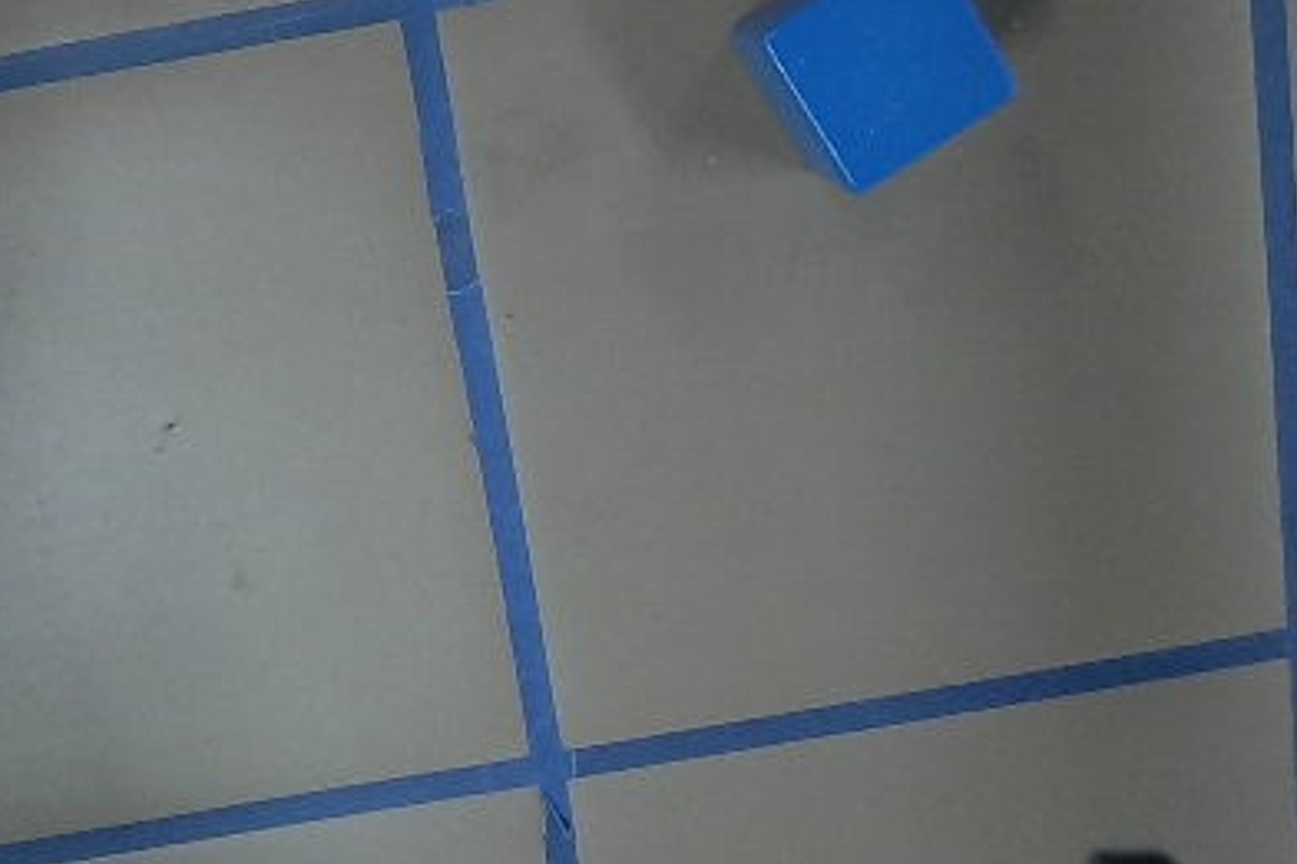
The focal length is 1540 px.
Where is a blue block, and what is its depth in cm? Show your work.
Pixel: (878, 61)
Edges: (785, 119), (971, 4)
Apparent span = √((971 - 785)² + (119 - 4)²) = 219 px
Real span ≈ 5.3 cm
Distance from the camera = focal length · real span / apparent span = 1540 · 5.3 / 219 = 37.3 cm
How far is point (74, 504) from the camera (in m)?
0.463
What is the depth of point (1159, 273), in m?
0.452
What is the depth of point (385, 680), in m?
0.477
